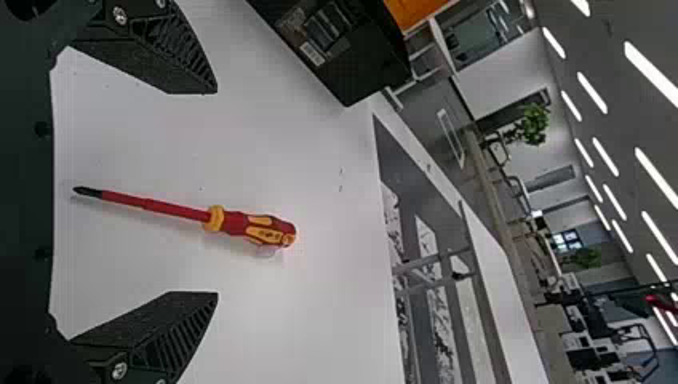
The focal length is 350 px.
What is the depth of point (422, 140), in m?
4.547
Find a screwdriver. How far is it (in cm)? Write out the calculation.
Position in the image: (264, 229)
Edges: (105, 190), (294, 237)
Span in the image = √((294 − 105)² + (237 − 190)²) = 195 px
Actual span ≈ 17.7 cm
Depth = focal length × actual span / span in the image = 350 × 17.7 / 195 = 31.8 cm
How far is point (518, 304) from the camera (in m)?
1.449
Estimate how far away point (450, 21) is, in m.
8.111
